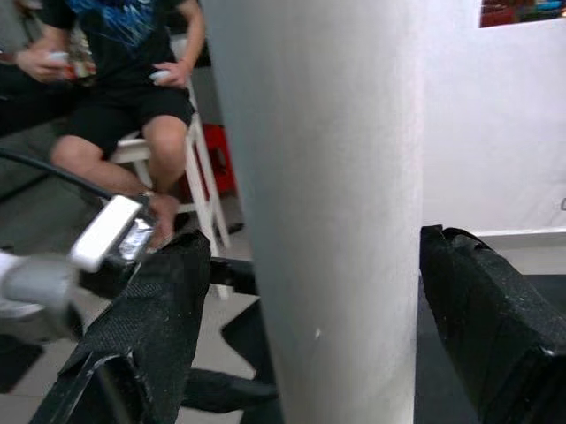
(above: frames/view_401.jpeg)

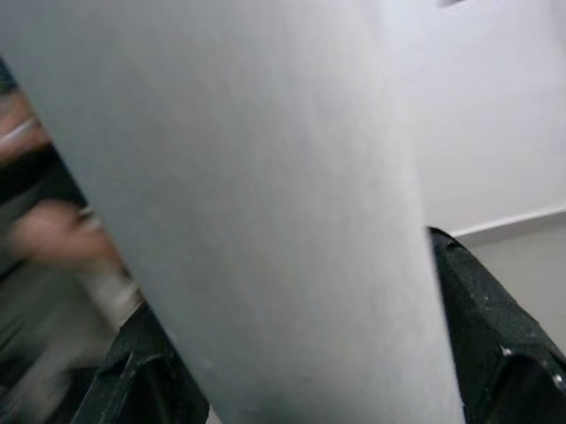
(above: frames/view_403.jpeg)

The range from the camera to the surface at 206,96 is 0.043 metres.
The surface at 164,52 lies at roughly 0.042 metres from the camera.
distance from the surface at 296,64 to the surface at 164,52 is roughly 0.016 metres
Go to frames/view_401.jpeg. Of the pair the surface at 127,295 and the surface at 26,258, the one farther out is the surface at 26,258.
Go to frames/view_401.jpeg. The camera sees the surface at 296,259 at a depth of 0.069 metres.
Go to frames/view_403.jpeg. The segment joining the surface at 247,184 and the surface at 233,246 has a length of 0.009 metres.
